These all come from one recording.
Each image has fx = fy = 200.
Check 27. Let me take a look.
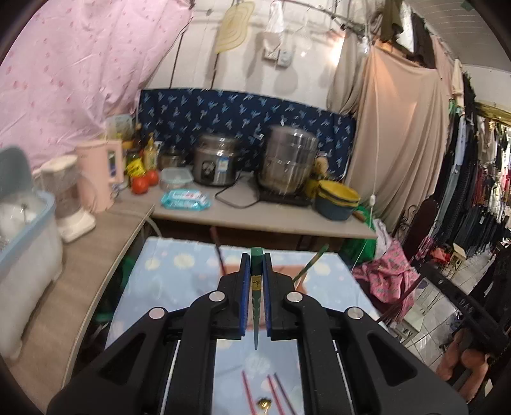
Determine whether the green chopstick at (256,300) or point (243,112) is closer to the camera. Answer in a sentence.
Of the green chopstick at (256,300) and point (243,112), the one in front from the camera's view is the green chopstick at (256,300).
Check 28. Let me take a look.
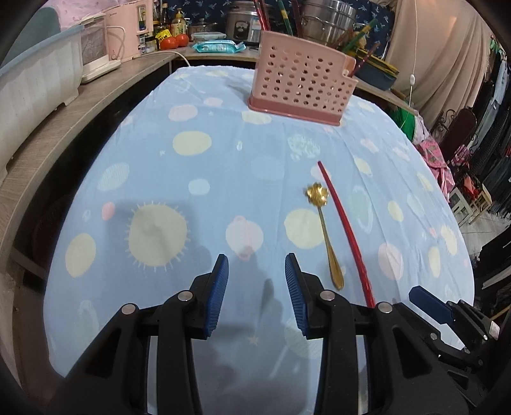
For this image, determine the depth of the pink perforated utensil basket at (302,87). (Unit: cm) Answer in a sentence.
From the viewpoint of this photo, the pink perforated utensil basket at (302,87) is 28.0 cm away.
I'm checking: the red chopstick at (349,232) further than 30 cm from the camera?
nope
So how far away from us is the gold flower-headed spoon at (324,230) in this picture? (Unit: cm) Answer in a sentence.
Relative to the camera, the gold flower-headed spoon at (324,230) sits at a depth of 19.7 cm.
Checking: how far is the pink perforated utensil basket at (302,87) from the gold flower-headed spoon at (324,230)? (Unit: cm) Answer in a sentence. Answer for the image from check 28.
Taking depth into account, the pink perforated utensil basket at (302,87) and the gold flower-headed spoon at (324,230) are 24.0 cm apart.
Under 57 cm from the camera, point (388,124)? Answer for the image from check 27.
nope
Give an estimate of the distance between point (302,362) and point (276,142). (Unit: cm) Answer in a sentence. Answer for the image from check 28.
The segment joining point (302,362) and point (276,142) has a length of 26.5 cm.
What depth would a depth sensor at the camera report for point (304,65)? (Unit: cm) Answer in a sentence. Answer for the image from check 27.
The z-distance from the camera to point (304,65) is 108.0 cm.
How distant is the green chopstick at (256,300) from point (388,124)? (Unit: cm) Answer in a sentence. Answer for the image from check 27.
Taking depth into account, point (388,124) and the green chopstick at (256,300) are 140.3 cm apart.
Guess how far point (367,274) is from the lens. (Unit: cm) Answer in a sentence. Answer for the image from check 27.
Point (367,274) sits 100.4 cm from the camera.
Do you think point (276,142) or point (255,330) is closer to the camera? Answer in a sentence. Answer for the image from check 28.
For point (276,142) versus point (255,330), closer to the camera is point (255,330).
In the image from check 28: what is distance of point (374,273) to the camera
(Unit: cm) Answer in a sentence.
Looking through the camera, point (374,273) is about 17.4 cm away.
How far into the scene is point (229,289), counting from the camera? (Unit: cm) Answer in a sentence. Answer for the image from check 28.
Point (229,289) sits 15.0 cm from the camera.
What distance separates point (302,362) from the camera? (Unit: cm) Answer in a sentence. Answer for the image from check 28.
The scene depth at point (302,362) is 11.9 cm.
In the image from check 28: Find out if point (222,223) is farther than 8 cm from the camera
yep
